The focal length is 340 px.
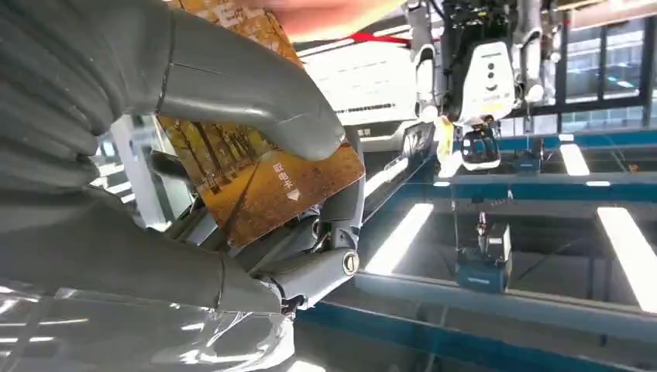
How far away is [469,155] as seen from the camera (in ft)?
6.345

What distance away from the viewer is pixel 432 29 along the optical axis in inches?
68.63

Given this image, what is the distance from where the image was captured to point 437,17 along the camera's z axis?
172.5 centimetres

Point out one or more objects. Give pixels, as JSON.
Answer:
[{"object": "orange card", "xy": [255, 178]}]

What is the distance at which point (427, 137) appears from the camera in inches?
213.82
